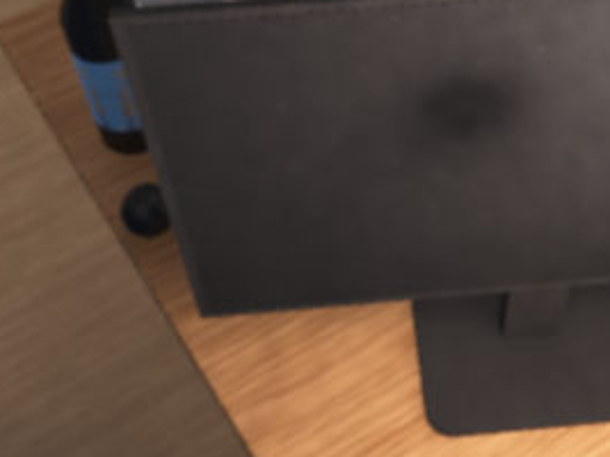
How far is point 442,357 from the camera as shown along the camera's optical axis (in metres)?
1.047

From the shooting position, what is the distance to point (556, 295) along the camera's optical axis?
987 millimetres

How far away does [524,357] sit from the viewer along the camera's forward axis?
104.1cm

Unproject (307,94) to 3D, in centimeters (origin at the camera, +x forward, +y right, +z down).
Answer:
(72.0, 0.2, -8.8)

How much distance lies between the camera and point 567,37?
68.5cm

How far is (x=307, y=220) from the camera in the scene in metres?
0.844

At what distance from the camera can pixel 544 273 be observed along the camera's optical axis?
0.931 meters

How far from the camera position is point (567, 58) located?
2.300ft

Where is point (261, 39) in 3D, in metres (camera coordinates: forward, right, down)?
(0.674, -0.026, -0.116)

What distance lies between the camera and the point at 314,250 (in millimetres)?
880

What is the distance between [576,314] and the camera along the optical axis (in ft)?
3.482
